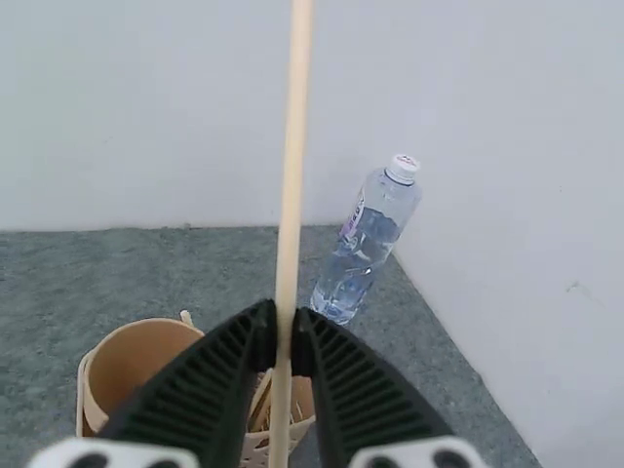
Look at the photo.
Depth estimate for the spot at pixel (382, 443), please.
(A) 3.2 inches
(B) 4.6 inches
(C) 6.6 inches
Answer: (A)
Where along the depth axis is the spot at pixel (36, 337), counting from the camera?
(A) 9.1 inches
(B) 16.9 inches
Answer: (B)
What depth would a depth sensor at the camera report for the spot at pixel (460, 244)?
(A) 77.6 inches
(B) 13.3 inches
(C) 24.0 inches
(D) 43.2 inches
Answer: (C)
Find the distance between the spot at pixel (328, 105) and the spot at pixel (163, 108).
(A) 3.9 inches
(B) 8.2 inches
(C) 1.8 inches
Answer: (B)
The spot at pixel (163, 108) and the spot at pixel (328, 105): which is further from the camera?
(A) the spot at pixel (163, 108)
(B) the spot at pixel (328, 105)
Answer: (B)
What's the depth to the spot at pixel (241, 171)?
(A) 23.5 inches
(B) 14.7 inches
Answer: (A)
